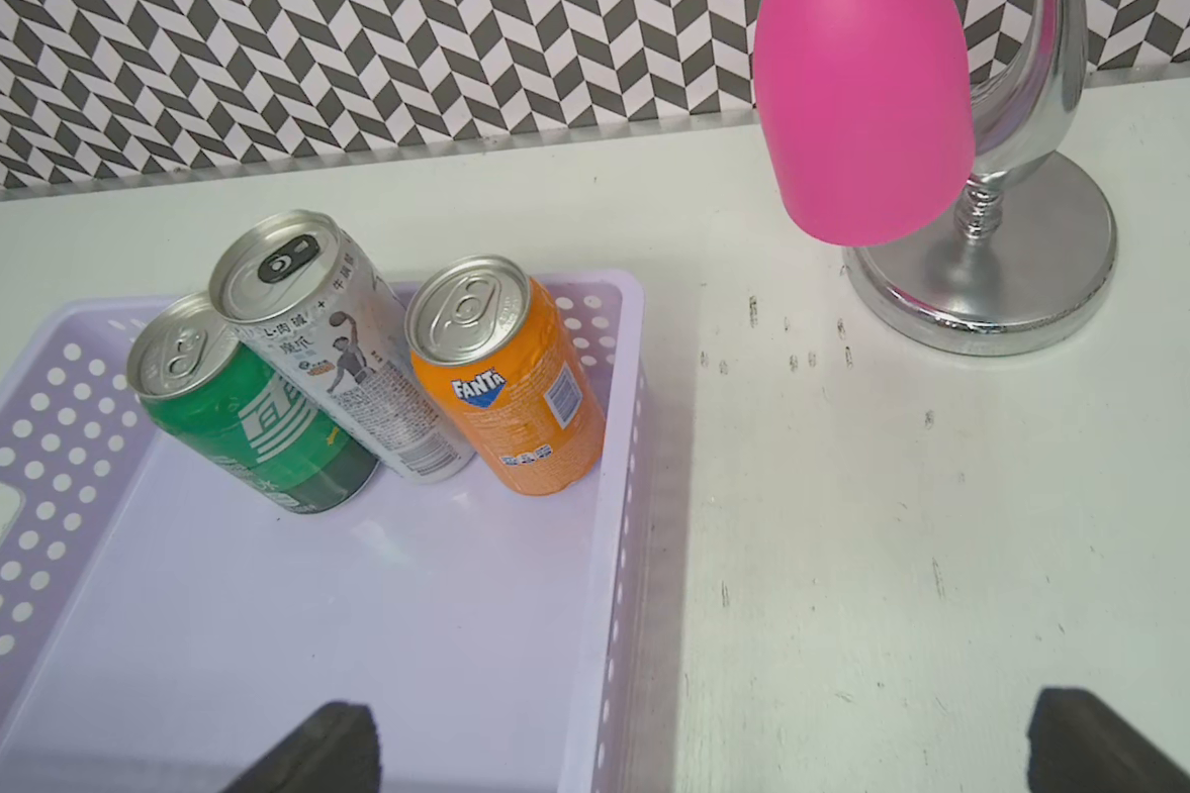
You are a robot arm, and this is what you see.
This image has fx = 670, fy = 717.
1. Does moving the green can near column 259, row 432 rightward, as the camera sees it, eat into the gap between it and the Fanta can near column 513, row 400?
yes
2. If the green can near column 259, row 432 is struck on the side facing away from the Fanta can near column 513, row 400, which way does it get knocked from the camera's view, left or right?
right
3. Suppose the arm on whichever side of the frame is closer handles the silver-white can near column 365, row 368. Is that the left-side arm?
yes
